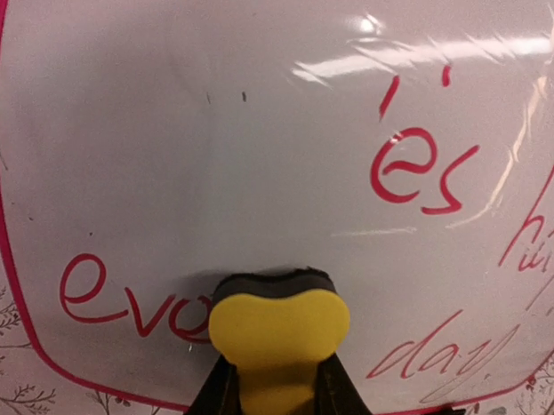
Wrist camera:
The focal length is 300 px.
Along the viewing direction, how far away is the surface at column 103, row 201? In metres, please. The depth is 0.080 m.
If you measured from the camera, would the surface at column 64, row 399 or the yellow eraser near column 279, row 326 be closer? The yellow eraser near column 279, row 326 is the nearer one.
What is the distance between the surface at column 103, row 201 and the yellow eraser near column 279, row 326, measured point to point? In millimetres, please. About 62 mm.
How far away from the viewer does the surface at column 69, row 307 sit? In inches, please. Looks like 3.8 in.
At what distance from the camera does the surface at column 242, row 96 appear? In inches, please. It's about 2.9 in away.
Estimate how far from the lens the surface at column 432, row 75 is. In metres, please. Roughly 0.072 m.
